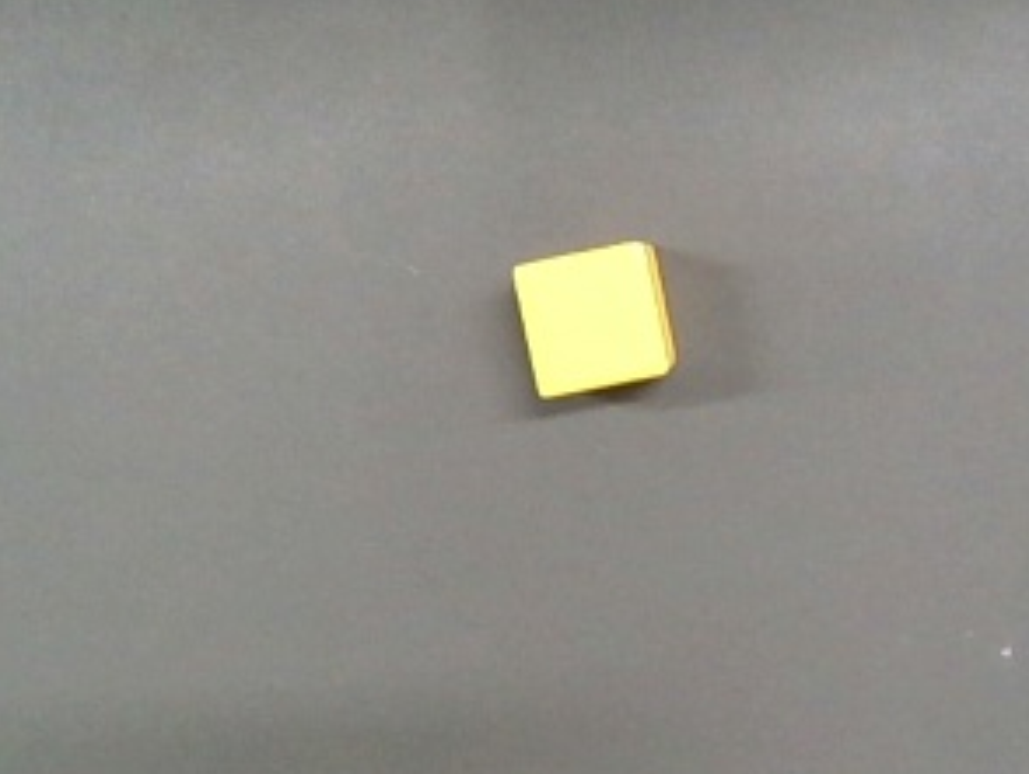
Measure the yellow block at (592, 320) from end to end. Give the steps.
True size ≈ 5.3 cm
Edges: (527, 333), (668, 305)
Size in the image = √((668 - 527)² + (333 - 305)²) = 144 px
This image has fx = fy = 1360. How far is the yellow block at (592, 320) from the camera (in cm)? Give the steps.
Depth = focal length · true size / size in the image = 1360 · 5.3 / 144 = 50.1 cm
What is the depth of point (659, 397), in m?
0.555
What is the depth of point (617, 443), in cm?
55.9
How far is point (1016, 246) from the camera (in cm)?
54.0
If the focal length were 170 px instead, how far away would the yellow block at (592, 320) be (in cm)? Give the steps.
Depth = focal length · true size / size in the image = 170 · 5.3 / 144 = 6.3 cm
